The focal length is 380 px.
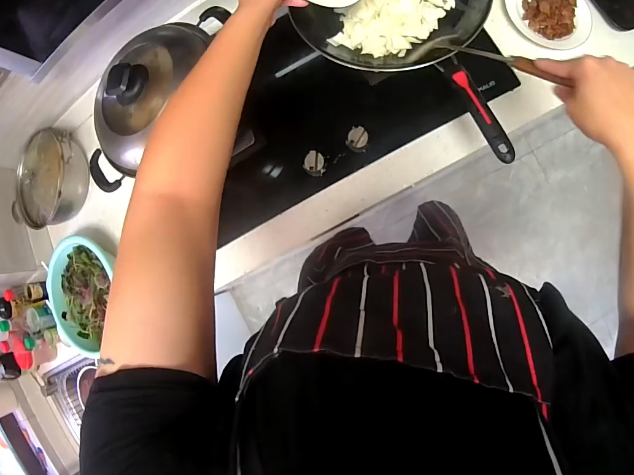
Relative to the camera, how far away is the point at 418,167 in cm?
65.7

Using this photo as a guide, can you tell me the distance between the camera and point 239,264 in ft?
2.49

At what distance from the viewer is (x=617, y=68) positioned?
236 millimetres

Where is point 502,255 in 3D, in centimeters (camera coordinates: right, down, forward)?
(72.8, 8.0, 136.5)

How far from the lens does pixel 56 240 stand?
3.072ft

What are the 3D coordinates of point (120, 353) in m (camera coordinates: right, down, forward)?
(-0.128, 0.076, 0.211)

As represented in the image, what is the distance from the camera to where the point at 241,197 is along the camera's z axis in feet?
3.39

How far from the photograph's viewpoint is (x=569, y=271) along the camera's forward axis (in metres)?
1.27

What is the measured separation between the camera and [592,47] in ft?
1.85

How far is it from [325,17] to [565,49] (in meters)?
0.50

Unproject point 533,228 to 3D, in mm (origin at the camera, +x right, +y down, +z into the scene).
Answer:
(838, -24, 1296)

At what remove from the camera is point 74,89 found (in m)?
0.72

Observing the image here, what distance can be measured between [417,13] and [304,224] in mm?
452

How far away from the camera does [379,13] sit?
581mm
